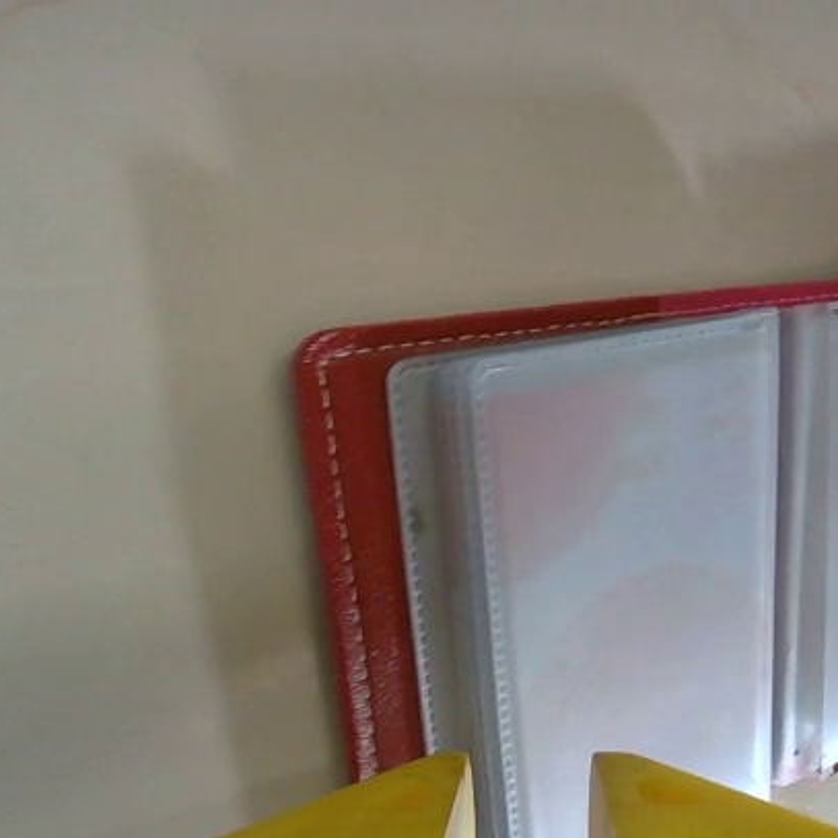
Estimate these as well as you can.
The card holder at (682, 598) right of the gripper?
yep

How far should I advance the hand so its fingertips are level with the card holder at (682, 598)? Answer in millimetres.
41 mm

